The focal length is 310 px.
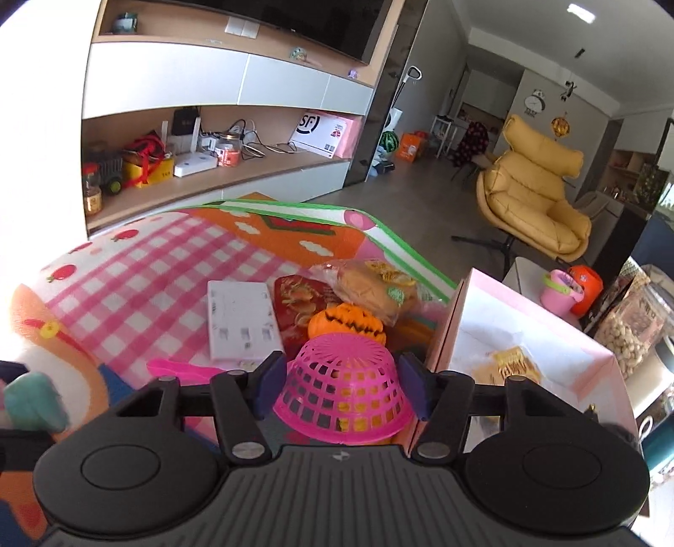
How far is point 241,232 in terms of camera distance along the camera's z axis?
0.324 metres

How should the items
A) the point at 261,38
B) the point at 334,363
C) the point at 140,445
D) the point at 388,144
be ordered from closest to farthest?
the point at 140,445 < the point at 334,363 < the point at 261,38 < the point at 388,144

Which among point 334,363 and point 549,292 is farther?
point 549,292

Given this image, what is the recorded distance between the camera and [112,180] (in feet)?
2.494

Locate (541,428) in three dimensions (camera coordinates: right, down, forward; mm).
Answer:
(46, 33, 56)

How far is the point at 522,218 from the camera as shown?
4.637ft

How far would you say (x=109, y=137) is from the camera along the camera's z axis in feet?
2.511

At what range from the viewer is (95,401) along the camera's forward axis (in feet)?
0.447

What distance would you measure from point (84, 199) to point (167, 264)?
709 mm

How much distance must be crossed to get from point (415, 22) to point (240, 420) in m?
2.501

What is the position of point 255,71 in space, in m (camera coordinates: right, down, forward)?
(-0.301, -0.747, 0.894)

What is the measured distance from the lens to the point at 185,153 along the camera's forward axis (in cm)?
111.2

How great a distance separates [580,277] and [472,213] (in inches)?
81.99

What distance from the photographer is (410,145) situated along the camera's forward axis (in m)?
3.684

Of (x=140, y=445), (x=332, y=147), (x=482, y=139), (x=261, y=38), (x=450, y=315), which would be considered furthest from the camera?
(x=482, y=139)

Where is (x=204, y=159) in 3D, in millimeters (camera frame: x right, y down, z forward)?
(-545, -496, 1103)

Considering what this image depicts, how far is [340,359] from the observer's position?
0.383ft

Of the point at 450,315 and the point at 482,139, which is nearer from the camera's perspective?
the point at 450,315

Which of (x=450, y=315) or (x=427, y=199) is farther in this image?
(x=427, y=199)

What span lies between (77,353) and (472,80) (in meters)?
6.235

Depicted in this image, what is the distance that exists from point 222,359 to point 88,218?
33.31 inches

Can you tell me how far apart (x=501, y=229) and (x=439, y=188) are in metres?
1.666

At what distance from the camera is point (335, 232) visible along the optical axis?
0.392 metres
